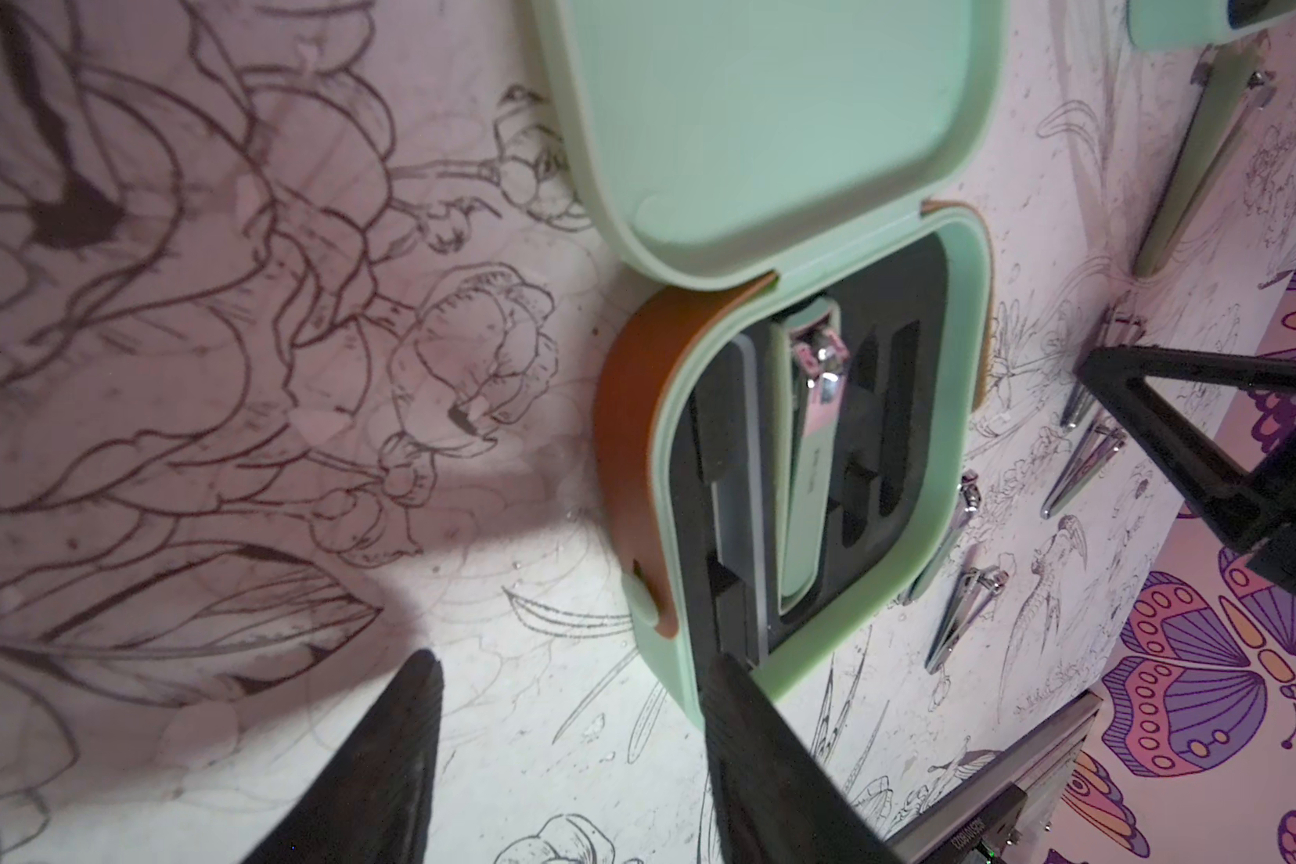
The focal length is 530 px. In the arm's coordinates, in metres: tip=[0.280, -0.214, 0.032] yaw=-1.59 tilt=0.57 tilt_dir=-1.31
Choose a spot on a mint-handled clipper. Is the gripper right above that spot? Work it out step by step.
Mint-handled clipper: pixel (818, 444)
Where the gripper would land: (525, 610)
Offset right in the image ≈ 0.064 m
Offset up in the image ≈ 0.028 m
Image right, in the arm's axes = (cos(yaw), sin(yaw)) = (cos(-1.59), sin(-1.59)) = (-0.019, -1.000)
Image up, in the arm's axes = (-sin(yaw), cos(yaw)) = (1.000, -0.019)
Move = offset right × image right + offset up × image up = 0.064 × (-0.019, -1.000) + 0.028 × (1.000, -0.019) = (0.027, -0.065) m
Target = tip + move = (0.280, -0.214) + (0.027, -0.065) = (0.307, -0.279) m
Distance to move = √(0.027² + (-0.065)²) = 0.070 m
Lined up (within 0.02 m)? 0.070 ≥ 0.02, so no
